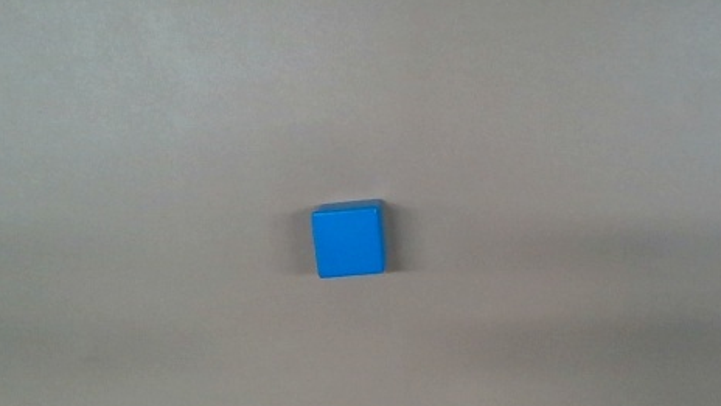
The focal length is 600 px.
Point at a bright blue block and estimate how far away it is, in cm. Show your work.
Location: (350, 240)
Opposite edges: (346, 203), (352, 274)
Size in the image = sqrt((352 - 346)**2 + (274 - 203)**2) = 71 px
Actual size ~ 5.3 cm
Depth = focal length * actual size / size in the image = 600 * 5.3 / 71 = 44.8 cm
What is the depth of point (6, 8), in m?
0.46
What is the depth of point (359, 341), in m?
0.51
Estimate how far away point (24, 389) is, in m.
0.53
